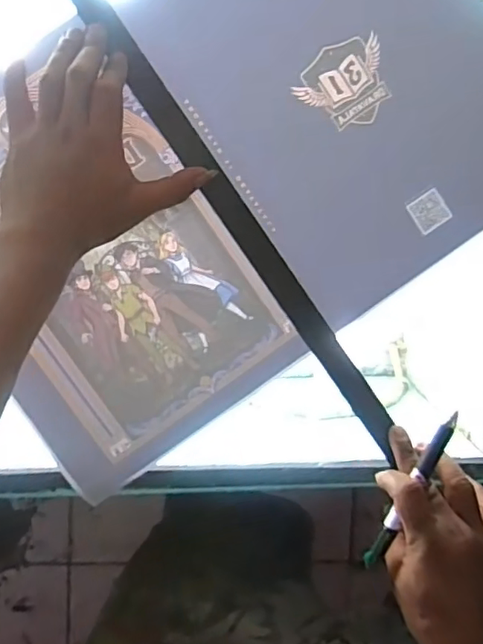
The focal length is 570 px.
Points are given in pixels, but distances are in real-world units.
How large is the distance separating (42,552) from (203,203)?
1109 millimetres

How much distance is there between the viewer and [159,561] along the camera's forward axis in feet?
2.163

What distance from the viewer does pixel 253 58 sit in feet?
1.393

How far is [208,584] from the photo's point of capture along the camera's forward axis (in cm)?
61.7

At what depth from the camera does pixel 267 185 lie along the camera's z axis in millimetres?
468

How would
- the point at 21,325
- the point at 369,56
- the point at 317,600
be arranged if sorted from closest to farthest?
the point at 21,325 → the point at 369,56 → the point at 317,600

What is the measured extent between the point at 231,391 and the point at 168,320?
0.256 feet

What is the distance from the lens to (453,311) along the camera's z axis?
0.665 m

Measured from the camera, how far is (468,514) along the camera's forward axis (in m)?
0.457

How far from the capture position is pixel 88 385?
461 mm

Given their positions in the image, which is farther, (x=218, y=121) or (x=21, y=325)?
(x=218, y=121)

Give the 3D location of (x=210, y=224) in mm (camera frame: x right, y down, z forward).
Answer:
(-25, -80, 439)

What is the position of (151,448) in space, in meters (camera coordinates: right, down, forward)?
(-0.072, 0.095, 0.479)

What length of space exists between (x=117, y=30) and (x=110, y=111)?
0.070m

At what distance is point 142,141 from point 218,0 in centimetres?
12.3

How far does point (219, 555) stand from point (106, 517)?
638 mm

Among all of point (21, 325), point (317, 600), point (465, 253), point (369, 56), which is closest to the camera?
point (21, 325)

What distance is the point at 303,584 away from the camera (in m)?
0.617

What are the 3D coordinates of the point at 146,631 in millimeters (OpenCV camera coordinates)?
(-84, 260, 554)

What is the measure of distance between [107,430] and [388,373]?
363mm

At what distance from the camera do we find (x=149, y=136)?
16.36 inches

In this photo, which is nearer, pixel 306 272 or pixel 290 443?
pixel 306 272

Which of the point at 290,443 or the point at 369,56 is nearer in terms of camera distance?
the point at 369,56
